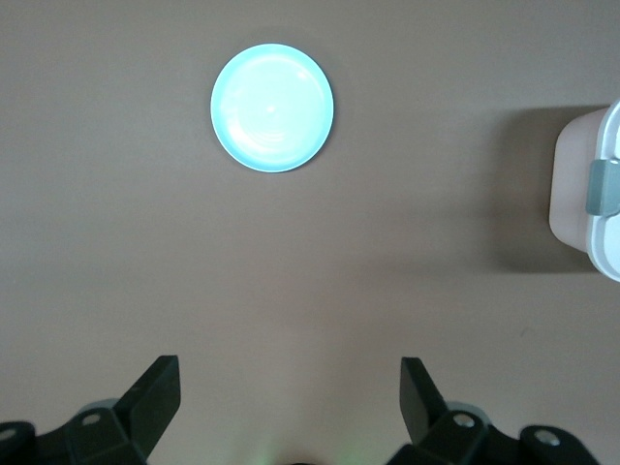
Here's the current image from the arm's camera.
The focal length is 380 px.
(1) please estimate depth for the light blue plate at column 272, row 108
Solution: I'd estimate 574 millimeters.
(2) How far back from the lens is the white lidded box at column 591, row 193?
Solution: Around 440 millimeters.
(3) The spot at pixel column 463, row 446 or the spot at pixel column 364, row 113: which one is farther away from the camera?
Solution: That's the spot at pixel column 364, row 113.
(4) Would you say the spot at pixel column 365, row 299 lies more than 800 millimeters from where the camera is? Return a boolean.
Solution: false
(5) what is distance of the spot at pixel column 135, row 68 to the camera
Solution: About 578 millimeters.
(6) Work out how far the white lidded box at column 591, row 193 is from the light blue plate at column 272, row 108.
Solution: It's about 439 millimeters.
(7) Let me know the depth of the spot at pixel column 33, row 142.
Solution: Depth: 606 millimeters.
